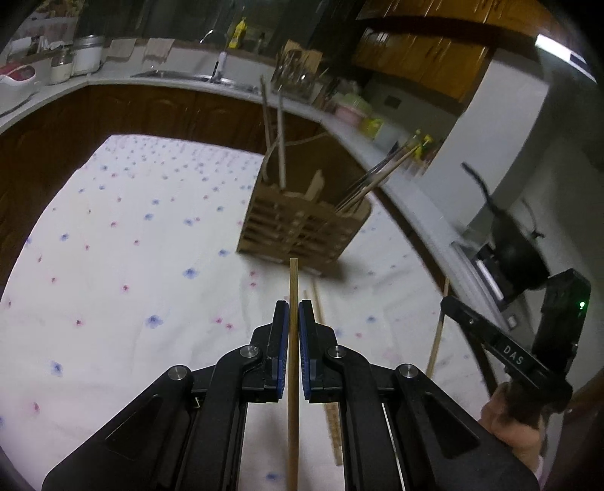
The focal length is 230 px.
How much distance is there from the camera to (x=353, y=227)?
0.960 ft

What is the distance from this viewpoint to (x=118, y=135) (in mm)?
421

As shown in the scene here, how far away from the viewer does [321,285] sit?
340 millimetres

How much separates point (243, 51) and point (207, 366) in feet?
5.89

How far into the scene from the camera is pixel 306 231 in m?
0.30

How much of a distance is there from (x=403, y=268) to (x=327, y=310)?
0.25 meters

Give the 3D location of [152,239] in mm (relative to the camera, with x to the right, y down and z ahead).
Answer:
(-186, -12, 276)

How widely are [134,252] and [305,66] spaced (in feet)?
5.20

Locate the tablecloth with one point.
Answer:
(131, 283)

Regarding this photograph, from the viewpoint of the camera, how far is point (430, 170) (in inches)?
34.24

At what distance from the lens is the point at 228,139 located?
118.4cm

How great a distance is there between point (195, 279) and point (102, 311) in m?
0.12

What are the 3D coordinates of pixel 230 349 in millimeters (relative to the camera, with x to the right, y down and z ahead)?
(-64, 106, 223)

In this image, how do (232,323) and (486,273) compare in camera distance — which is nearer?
(232,323)

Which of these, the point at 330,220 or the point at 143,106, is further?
the point at 143,106

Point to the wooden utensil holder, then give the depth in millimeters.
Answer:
[298, 223], 290 millimeters

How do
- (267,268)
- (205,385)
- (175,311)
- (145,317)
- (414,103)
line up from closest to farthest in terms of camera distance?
(205,385) → (145,317) → (175,311) → (267,268) → (414,103)

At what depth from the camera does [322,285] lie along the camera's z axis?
0.34 m

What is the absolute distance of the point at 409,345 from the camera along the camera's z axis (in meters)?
0.32
